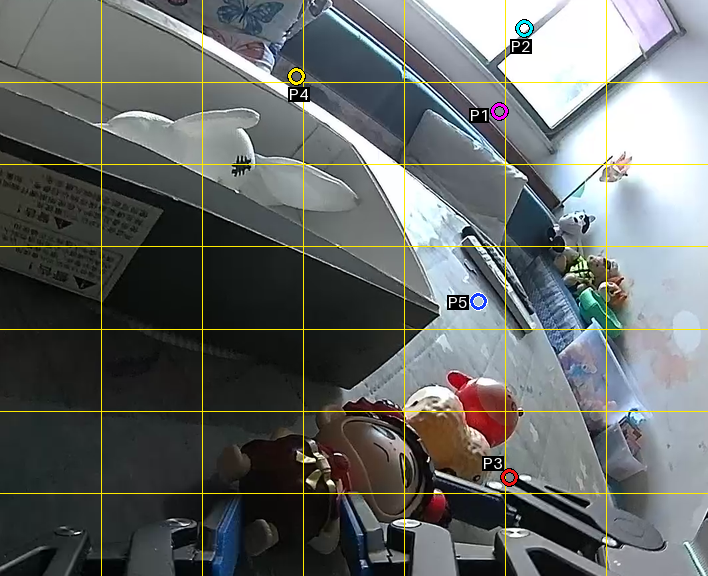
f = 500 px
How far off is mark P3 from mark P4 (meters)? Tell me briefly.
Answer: Approximately 1.76m.
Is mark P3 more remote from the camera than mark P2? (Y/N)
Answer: N
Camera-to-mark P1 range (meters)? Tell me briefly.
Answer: It's roughly 2.81m from the lens.
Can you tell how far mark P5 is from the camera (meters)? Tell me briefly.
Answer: Somewhere near 0.58m.
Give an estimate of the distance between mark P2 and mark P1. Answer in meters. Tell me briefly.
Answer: About 0.58m, straight-line.
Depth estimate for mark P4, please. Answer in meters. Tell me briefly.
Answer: Roughly 1.80m.
